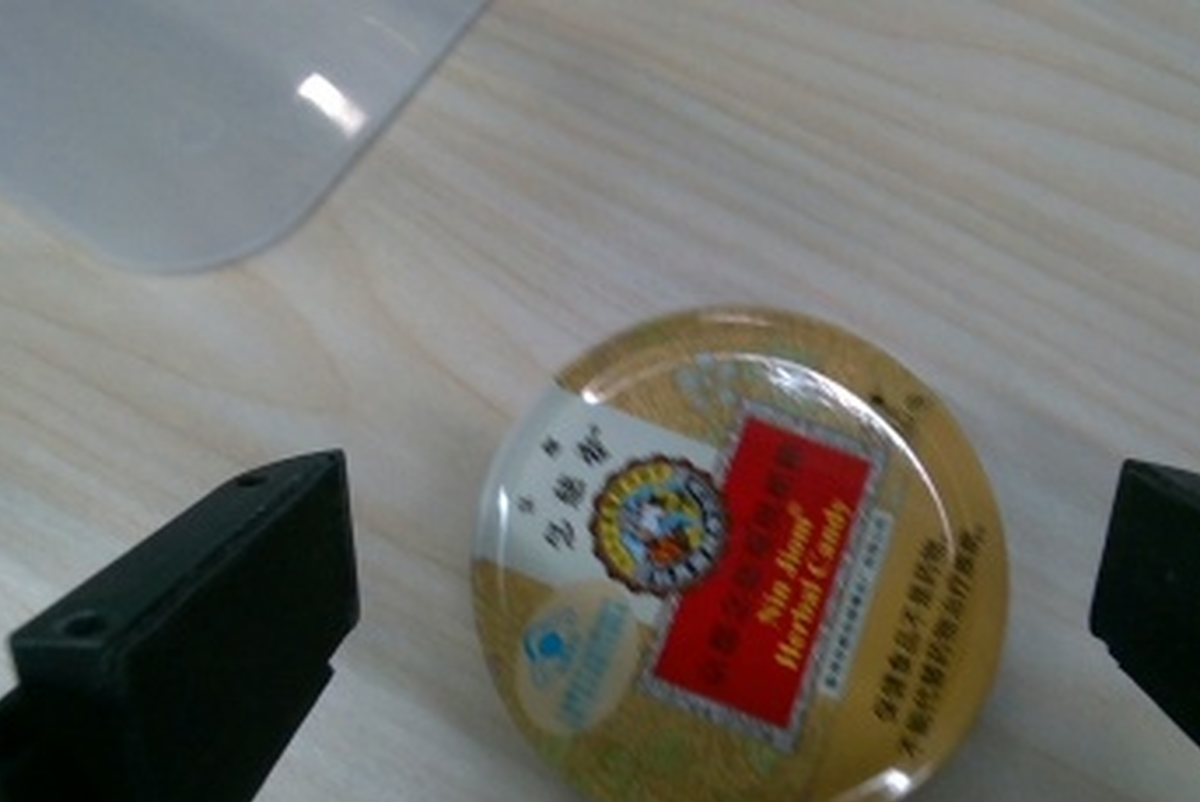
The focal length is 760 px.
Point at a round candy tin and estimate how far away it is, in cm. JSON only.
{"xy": [743, 565], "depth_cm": 9.8}
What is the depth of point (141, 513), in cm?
12.1
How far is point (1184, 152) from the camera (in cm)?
14.1
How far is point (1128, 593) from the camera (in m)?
0.083
